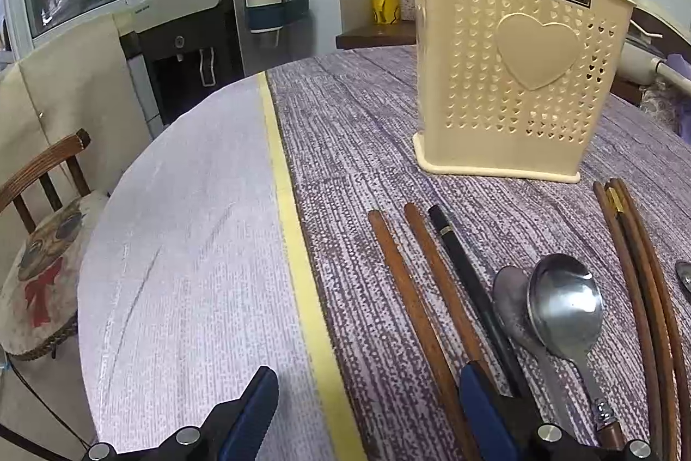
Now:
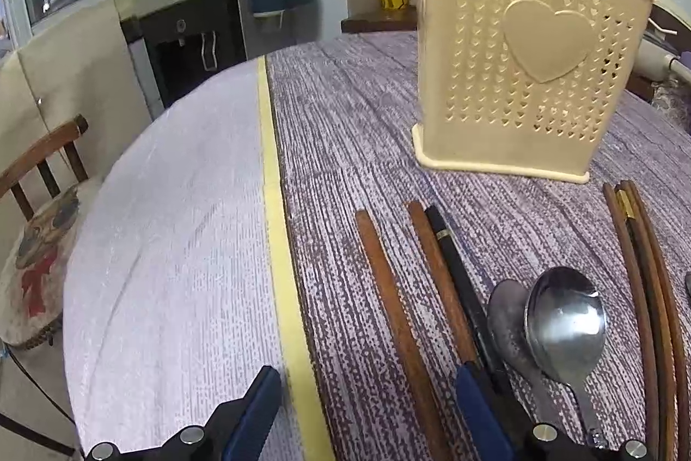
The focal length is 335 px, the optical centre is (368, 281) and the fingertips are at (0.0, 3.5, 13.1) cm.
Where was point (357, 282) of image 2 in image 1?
[371, 275]
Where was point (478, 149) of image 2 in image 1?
[475, 154]
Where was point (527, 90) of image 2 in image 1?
[519, 98]
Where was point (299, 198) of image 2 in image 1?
[311, 202]
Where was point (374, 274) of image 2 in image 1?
[389, 267]
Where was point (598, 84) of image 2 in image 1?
[584, 89]
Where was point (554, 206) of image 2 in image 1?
[548, 204]
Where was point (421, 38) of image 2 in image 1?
[420, 53]
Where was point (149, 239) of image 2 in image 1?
[162, 245]
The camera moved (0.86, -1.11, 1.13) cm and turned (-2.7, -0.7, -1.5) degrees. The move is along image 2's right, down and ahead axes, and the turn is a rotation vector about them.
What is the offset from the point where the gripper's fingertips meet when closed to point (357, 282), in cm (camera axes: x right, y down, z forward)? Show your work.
Same point in image 1: (371, 275)
Lens distortion: small
With the camera's turn undone = (371, 275) rotated by (2.7, 0.7, 1.5) degrees = (375, 259)
Parallax in y = 259 - 282 = -23 px
Pixels from centre = 259 - 281 = -22 px
Depth = (focal length · move down - pixels from centre · move ahead) / parallax = (335 · (-1.11) - (-22) · 1.13) / (-23) = (-371.85 - (-24.86)) / (-23) = -346.99 / (-23) = 15.1 cm
Right of the camera = (x - centre x) · depth / focal length = (357 - 368) · 15.1 / 335 = -0.5 cm
Down from the camera = (y - centre y) · depth / focal length = (282 - 281) · 15.1 / 335 = 0.0 cm
Offset = (right, down, depth) - fingertips = (-0.5, 0.0, 15.1) - (0.0, 3.5, 13.1) = (-0.5, -3.5, 2.0) cm
Would the fingertips close on that exact spot? no
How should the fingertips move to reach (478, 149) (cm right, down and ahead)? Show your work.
Same point in image 1: (475, 154)
Lens distortion: large, but it has little effect on this depth
With the camera's turn undone = (475, 154) rotated by (2.7, 0.7, 1.5) degrees = (485, 138)
Parallax in y = 138 - 149 = -11 px
Pixels from centre = 138 - 281 = -143 px
Depth = (focal length · move down - pixels from centre · move ahead) / parallax = (335 · (-1.11) - (-143) · 1.13) / (-11) = (-371.85 - (-161.59)) / (-11) = -210.26 / (-11) = 19.1 cm
Right of the camera ≈ 6.9 cm
Down from the camera ≈ -8.3 cm
Offset = (right, down, depth) - fingertips = (6.9, -8.3, 19.1) - (0.0, 3.5, 13.1) = (6.9, -11.8, 6.0) cm
Would the fingertips close on that exact spot? no
